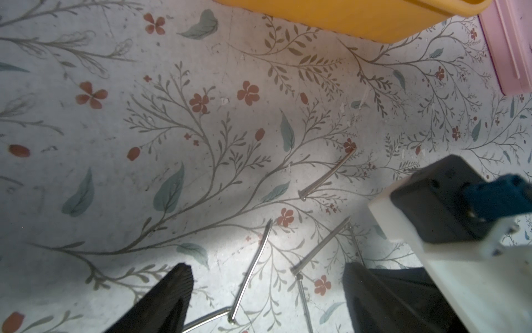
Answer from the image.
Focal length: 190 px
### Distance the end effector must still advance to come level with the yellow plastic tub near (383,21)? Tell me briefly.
Something like 11.2 cm.

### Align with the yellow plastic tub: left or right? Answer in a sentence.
That's right.

